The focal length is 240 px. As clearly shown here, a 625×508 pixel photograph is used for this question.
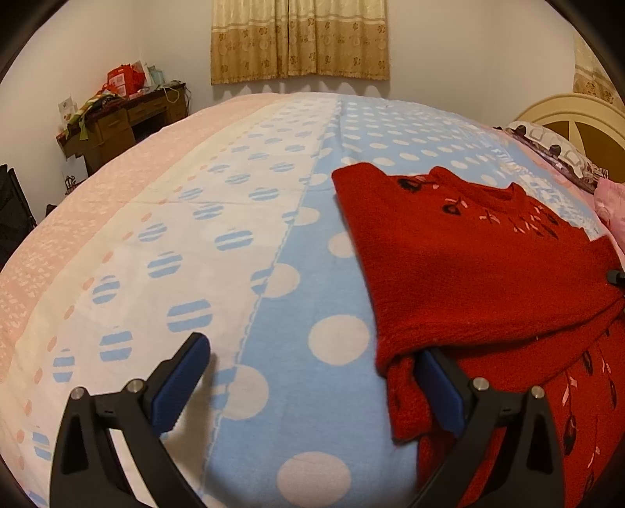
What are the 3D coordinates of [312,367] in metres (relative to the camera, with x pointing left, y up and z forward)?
(-0.003, -0.049, 0.109)

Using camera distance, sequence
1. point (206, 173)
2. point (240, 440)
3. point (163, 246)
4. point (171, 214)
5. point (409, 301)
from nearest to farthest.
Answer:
1. point (240, 440)
2. point (409, 301)
3. point (163, 246)
4. point (171, 214)
5. point (206, 173)

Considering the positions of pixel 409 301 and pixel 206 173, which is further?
pixel 206 173

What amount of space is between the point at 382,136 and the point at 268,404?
0.447m

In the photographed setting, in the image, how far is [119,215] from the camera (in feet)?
0.703

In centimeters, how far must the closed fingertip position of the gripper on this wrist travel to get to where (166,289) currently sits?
9.8

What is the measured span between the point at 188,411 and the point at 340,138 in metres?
0.395

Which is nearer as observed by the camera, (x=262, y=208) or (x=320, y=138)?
(x=262, y=208)

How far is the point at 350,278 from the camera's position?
148 millimetres

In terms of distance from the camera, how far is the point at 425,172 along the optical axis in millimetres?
271

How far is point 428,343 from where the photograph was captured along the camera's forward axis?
91 millimetres

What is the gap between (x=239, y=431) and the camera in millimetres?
86

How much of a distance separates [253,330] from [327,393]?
53mm

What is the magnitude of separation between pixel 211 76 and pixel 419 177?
224.2 cm

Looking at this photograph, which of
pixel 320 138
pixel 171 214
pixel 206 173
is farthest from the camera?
pixel 320 138

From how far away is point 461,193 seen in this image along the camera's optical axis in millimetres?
224

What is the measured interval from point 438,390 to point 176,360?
10.5 centimetres

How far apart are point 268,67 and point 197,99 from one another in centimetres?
79.1

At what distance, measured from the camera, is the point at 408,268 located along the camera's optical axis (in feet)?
0.410

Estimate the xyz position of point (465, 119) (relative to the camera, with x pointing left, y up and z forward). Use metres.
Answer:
(-0.772, 0.707, 0.793)

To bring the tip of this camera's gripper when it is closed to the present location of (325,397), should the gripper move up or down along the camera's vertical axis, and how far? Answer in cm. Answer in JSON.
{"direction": "down", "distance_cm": 2.6}

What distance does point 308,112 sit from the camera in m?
0.514

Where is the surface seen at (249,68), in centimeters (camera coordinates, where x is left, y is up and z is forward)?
(47.1, 167.2, 145.6)

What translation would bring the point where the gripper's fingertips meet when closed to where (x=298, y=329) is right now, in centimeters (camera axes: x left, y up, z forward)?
(0.4, 0.1, -0.6)

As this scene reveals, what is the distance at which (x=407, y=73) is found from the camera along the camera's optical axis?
1.368 metres

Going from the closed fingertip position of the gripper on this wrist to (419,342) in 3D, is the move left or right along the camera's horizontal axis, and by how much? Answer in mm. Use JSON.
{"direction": "right", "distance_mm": 50}
